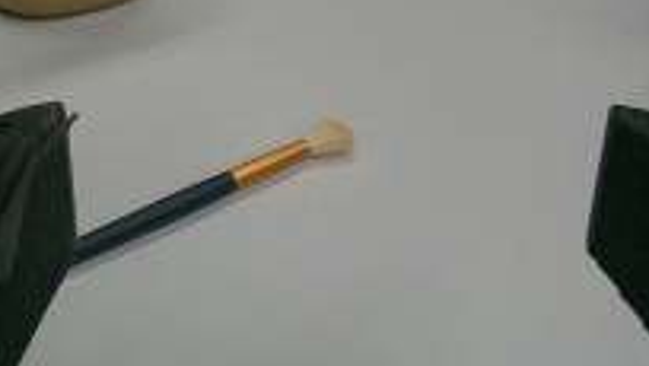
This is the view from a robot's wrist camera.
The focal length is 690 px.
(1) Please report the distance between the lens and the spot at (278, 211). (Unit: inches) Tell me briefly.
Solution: The spot at (278, 211) is at a depth of 9.3 inches.
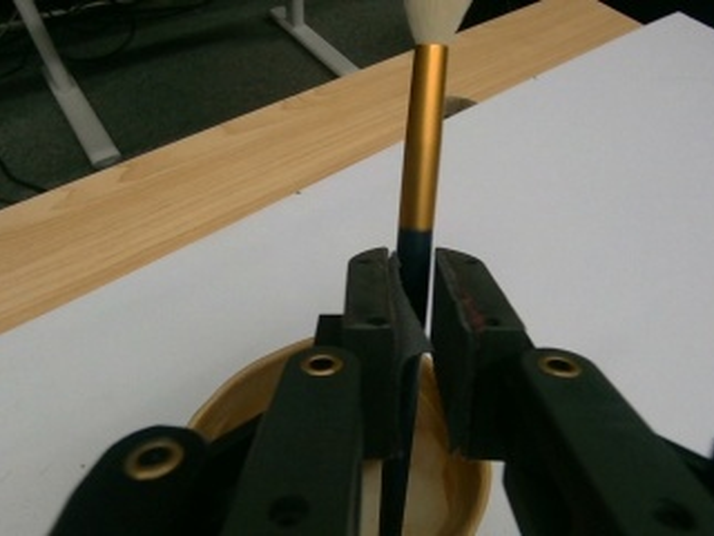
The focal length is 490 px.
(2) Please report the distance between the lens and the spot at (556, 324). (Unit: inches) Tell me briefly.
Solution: The spot at (556, 324) is at a depth of 9.0 inches.
